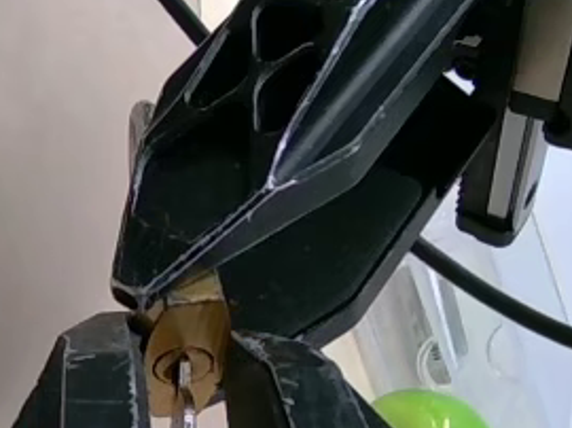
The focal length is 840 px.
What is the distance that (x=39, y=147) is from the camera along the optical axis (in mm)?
293

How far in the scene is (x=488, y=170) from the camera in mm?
163

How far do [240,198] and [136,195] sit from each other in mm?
13

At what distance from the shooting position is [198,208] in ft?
0.320

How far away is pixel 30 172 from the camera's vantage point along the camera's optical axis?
0.929ft

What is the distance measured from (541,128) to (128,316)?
3.29 inches

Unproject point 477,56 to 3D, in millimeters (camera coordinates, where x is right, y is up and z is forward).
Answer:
(30, 25, 145)

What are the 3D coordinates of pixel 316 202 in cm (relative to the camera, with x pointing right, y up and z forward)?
(0.3, 0.1, 10.3)

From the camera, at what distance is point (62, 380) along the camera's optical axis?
0.079 metres

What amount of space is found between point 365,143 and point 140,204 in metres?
0.027

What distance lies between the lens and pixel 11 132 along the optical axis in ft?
0.922

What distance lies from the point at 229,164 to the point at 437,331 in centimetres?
42.4

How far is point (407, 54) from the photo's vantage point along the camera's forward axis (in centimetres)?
10.7

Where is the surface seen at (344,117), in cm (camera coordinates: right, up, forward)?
(0.6, 1.1, 10.1)

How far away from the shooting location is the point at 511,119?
15.0cm

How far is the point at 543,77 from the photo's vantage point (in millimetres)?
138

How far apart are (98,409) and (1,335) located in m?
0.188
